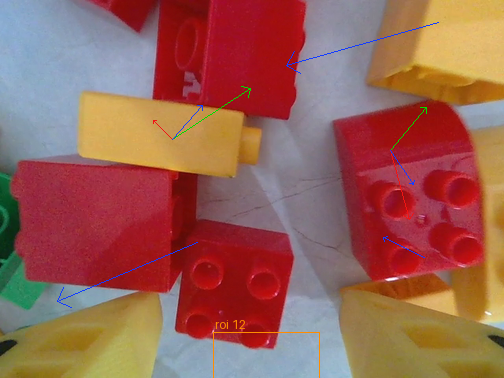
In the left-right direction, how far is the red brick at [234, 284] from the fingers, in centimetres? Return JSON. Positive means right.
{"right_cm": -0.5}
